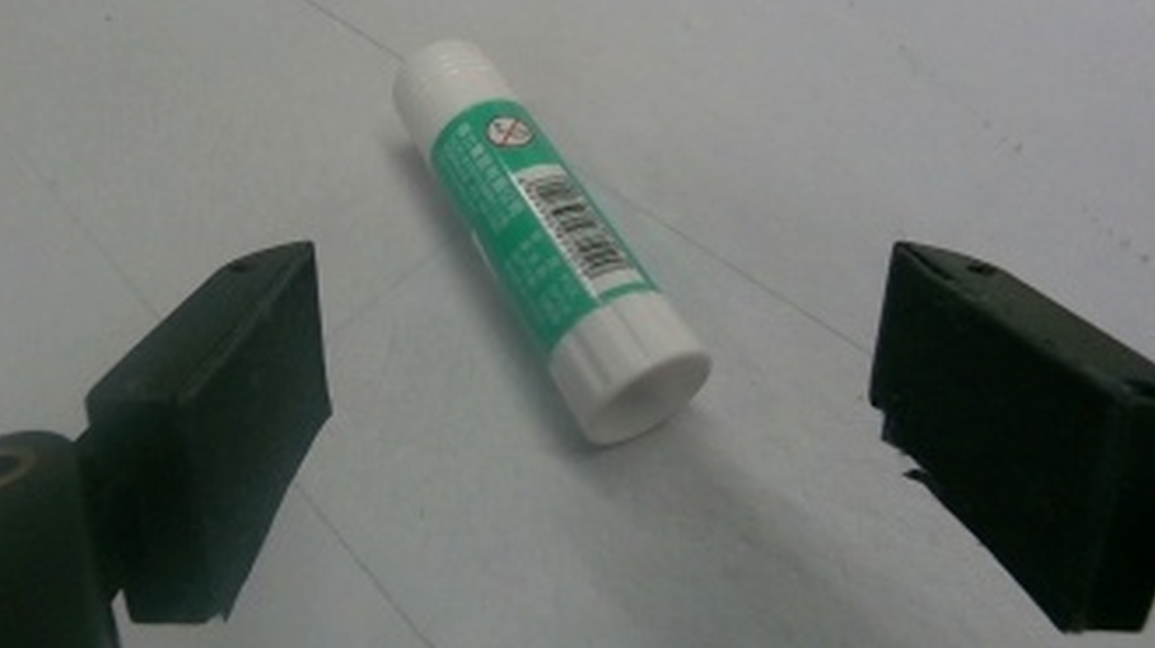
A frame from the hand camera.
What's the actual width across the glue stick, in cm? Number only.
2.3
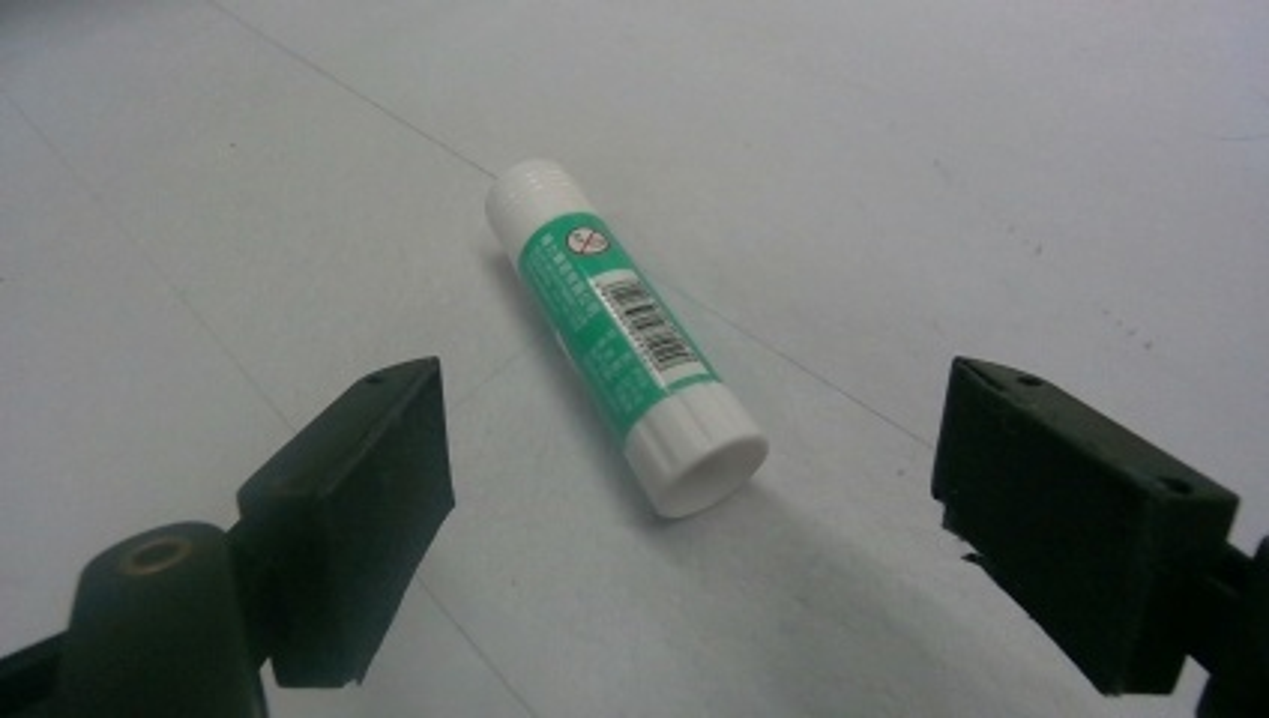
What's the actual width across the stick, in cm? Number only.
2.3
